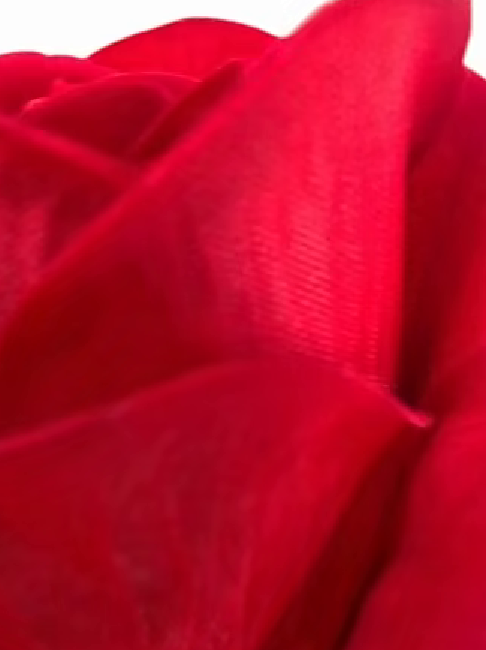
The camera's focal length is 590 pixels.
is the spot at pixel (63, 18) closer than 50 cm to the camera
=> yes
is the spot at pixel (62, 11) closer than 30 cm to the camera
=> yes
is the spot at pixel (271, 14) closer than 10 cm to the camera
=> no
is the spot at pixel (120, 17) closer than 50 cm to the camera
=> yes
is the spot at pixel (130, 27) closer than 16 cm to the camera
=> no
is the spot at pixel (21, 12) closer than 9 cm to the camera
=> no
